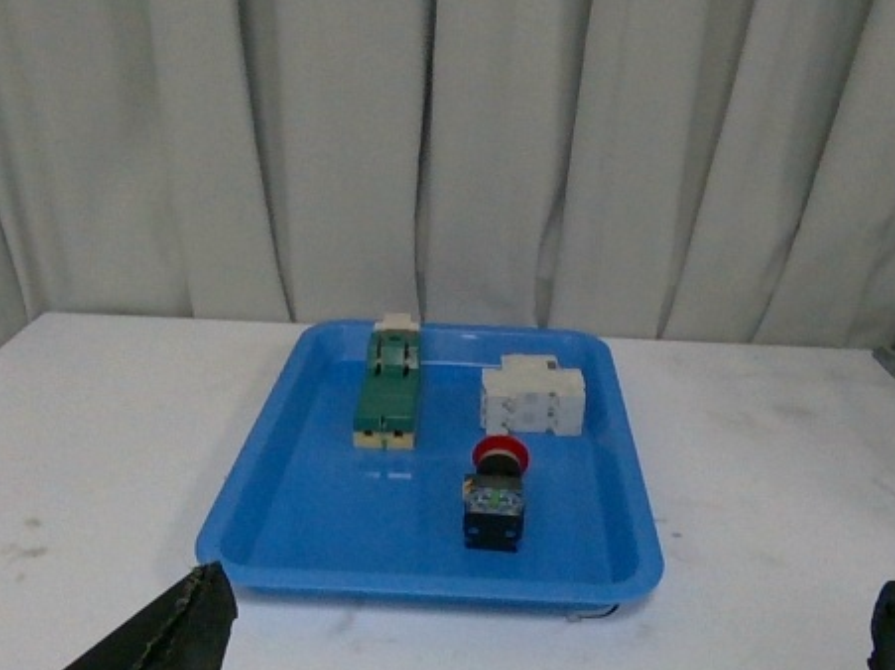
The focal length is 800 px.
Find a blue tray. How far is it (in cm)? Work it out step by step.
Pixel: (324, 516)
Edge pixels: (240, 452), (640, 475)
Apparent span = √((640 - 240)² + (475 - 452)²) = 401 px
True span ≈ 26.1 cm
Depth = focal length · true span / apparent span = 800 · 26.1 / 401 = 52.1 cm
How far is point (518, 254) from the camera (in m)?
0.685
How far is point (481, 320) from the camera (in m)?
0.726
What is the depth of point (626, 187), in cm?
64.8
